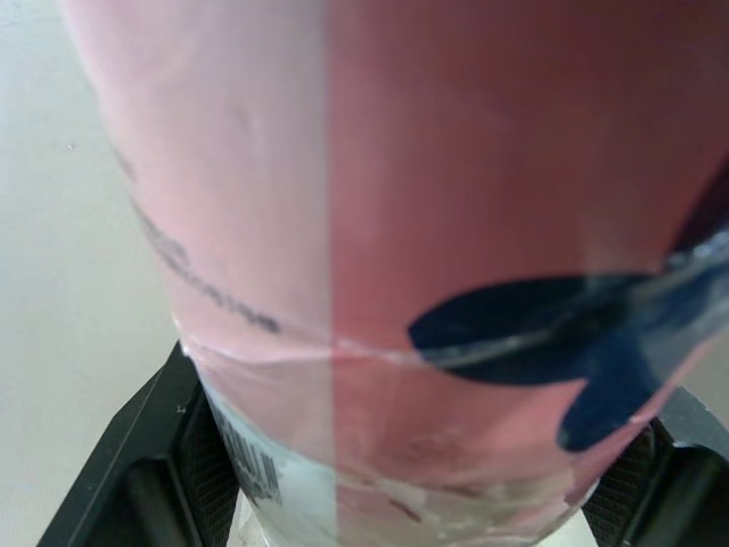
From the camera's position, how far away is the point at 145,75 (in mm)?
82

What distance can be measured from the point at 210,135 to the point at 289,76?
1.7 cm

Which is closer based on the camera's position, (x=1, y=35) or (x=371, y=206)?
(x=371, y=206)

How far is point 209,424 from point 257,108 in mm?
47

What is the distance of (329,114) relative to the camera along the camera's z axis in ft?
0.198

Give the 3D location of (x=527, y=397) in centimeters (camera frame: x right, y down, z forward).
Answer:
(2.3, 1.8, 6.4)

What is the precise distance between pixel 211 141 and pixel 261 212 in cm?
1.4

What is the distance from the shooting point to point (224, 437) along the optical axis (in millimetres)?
69

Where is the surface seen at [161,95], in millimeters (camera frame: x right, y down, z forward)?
(-36, -32, 78)

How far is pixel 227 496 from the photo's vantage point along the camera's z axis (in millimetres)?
72

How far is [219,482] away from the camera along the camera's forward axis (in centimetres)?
6.9

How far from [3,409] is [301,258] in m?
0.098

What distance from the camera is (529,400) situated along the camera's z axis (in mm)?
64

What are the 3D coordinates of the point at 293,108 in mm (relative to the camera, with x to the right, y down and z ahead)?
(-10, -23, 62)

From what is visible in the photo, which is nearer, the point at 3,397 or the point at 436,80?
the point at 436,80

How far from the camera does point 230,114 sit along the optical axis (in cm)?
6.7

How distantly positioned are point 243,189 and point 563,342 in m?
0.054

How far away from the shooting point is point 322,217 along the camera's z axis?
0.205ft

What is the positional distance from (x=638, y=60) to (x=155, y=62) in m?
0.081

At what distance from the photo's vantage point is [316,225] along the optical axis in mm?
63

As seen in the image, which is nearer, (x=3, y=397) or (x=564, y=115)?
(x=564, y=115)
